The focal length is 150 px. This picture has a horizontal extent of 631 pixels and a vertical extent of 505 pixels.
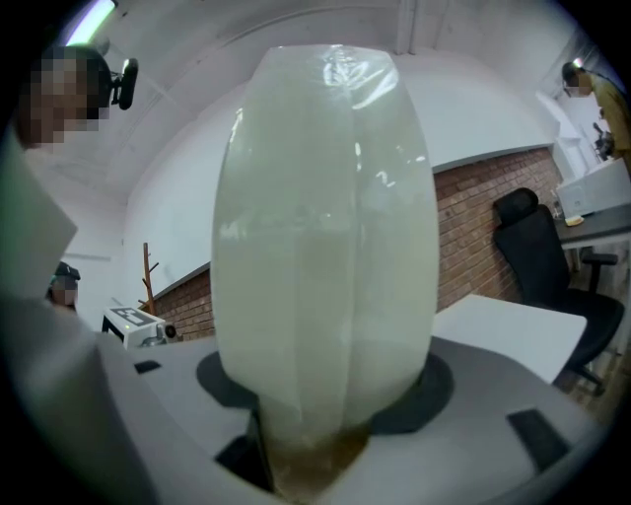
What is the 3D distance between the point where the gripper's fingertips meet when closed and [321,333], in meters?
0.061

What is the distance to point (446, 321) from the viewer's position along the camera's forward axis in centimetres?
52.8

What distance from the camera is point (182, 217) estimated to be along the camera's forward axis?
29.33 inches

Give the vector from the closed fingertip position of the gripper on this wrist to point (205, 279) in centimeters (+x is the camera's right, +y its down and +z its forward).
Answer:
(-79.7, 13.7, 79.3)

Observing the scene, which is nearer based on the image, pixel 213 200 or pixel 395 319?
pixel 395 319

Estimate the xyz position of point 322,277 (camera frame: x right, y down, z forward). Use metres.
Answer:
(0.001, 0.009, 0.051)

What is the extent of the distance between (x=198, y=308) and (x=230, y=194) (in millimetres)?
1295

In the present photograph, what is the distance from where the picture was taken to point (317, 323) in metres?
0.051

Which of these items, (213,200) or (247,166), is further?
(213,200)

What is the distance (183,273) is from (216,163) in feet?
2.371

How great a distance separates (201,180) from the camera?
0.706 metres

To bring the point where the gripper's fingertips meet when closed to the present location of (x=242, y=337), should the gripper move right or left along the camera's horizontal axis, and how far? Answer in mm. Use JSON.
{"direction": "left", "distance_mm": 24}

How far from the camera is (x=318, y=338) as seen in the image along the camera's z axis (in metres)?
0.050

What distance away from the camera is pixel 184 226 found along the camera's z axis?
2.448ft

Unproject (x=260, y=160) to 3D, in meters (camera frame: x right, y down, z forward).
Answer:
(-0.023, -0.037, 0.051)

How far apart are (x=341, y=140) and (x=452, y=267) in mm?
911

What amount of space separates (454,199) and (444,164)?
22.3cm

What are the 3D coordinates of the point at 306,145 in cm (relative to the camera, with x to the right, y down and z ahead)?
(-0.5, -4.2, 5.1)

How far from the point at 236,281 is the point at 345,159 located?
0.062 metres

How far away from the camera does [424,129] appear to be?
0.577m

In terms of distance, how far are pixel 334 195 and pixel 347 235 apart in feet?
0.049

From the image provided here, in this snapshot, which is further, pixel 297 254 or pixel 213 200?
pixel 213 200

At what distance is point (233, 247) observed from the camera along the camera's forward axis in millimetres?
51

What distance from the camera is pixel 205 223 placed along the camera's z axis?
0.716 m

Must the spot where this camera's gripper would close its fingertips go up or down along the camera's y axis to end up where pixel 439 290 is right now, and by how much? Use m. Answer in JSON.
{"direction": "down", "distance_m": 0.141}
